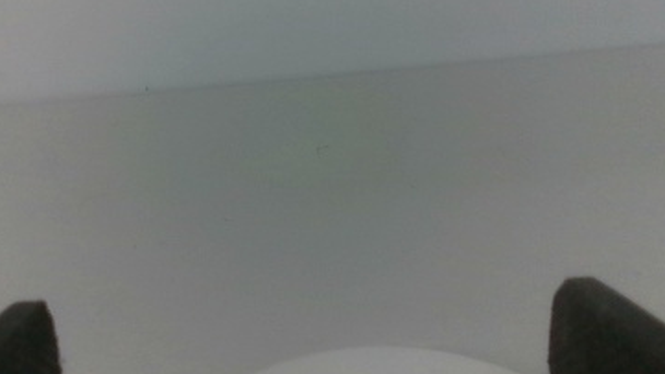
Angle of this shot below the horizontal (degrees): 30°
